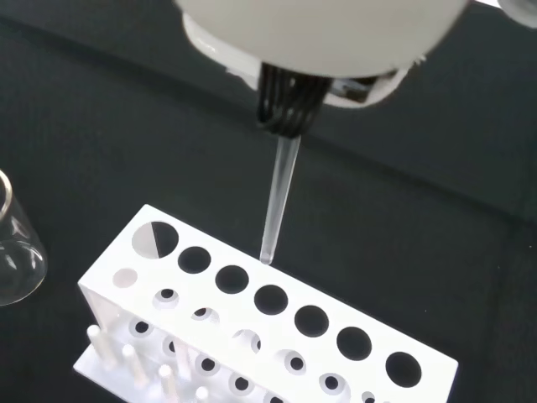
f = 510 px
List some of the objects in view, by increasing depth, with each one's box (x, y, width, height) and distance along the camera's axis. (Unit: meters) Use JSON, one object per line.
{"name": "white test tube rack", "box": [75, 206, 382, 197], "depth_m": 0.319}
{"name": "clear glass beaker", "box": [0, 170, 47, 136], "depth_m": 0.382}

